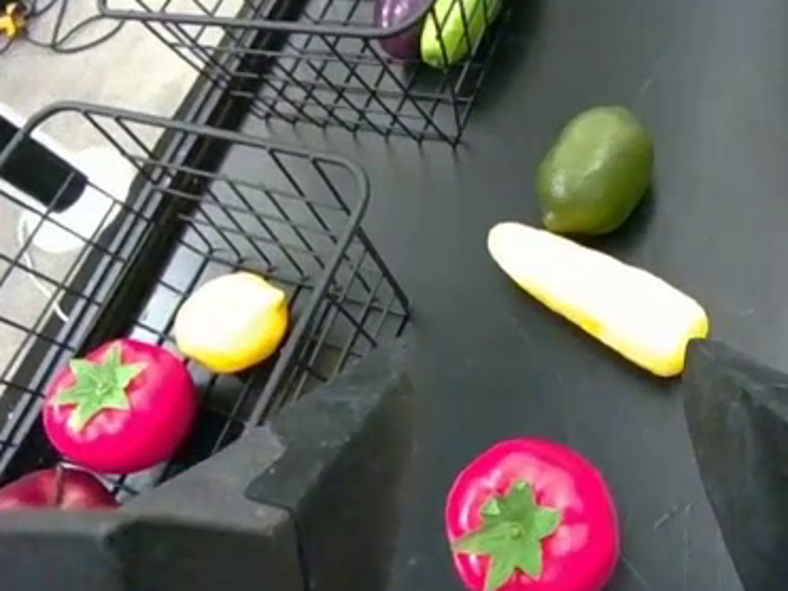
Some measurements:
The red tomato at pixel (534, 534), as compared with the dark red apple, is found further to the right in the image.
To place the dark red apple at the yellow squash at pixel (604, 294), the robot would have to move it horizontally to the right in the image.
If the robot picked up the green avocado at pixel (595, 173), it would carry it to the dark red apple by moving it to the left in the frame.
